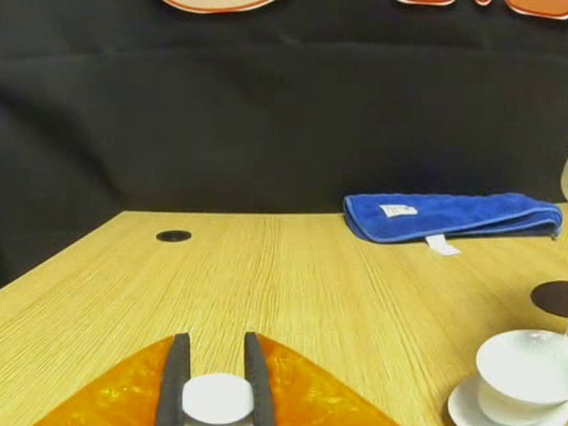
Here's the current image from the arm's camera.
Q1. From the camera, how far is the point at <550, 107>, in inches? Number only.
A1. 25.3

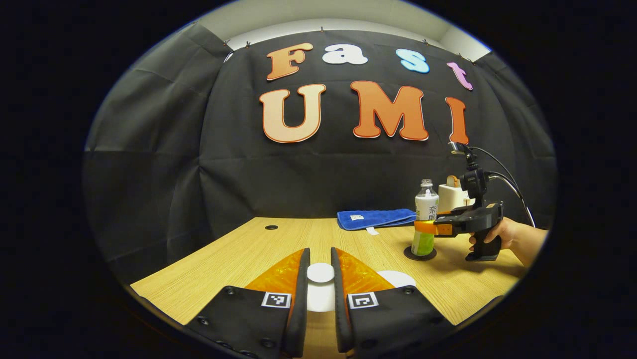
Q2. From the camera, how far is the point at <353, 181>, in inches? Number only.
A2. 27.3

